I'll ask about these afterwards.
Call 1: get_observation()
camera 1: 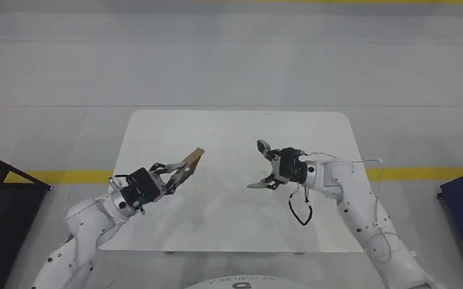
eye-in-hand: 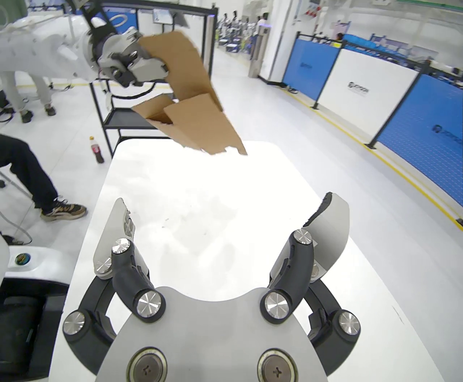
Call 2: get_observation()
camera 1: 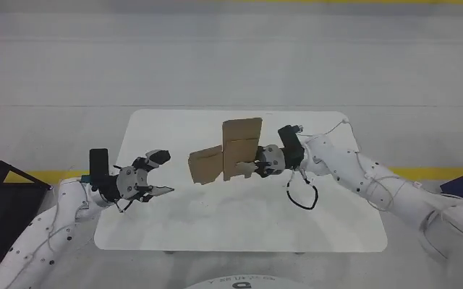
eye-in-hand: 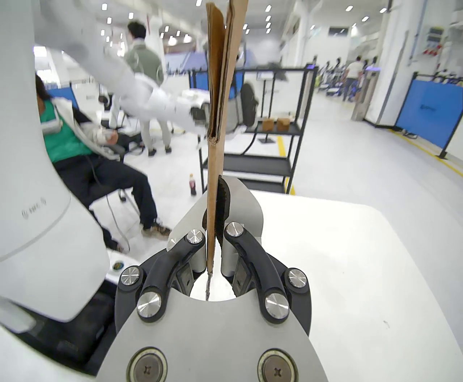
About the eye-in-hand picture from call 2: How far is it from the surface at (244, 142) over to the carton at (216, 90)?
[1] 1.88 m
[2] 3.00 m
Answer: 2
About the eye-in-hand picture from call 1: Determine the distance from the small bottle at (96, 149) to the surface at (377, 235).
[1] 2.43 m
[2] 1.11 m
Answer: 1
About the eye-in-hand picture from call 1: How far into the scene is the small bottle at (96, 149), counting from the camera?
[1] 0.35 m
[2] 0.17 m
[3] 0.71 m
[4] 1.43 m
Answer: 4
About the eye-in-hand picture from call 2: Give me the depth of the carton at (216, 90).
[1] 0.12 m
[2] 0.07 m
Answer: 2
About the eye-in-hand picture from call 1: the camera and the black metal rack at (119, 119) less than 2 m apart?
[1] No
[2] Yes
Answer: 2
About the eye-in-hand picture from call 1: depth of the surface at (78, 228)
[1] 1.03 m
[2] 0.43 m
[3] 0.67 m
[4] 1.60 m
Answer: 1
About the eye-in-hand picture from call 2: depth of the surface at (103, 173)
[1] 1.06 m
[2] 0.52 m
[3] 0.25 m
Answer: 1
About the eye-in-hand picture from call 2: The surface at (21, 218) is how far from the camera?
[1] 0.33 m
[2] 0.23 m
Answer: 2
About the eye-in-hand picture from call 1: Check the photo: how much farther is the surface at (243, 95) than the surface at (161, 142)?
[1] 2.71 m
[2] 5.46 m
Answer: 1
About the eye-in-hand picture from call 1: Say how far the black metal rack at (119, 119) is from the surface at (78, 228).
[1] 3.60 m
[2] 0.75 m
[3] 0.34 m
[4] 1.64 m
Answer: 2
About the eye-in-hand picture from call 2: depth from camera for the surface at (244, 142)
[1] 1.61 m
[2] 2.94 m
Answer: 2
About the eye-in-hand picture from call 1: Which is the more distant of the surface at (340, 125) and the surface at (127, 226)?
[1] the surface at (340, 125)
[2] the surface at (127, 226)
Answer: 1
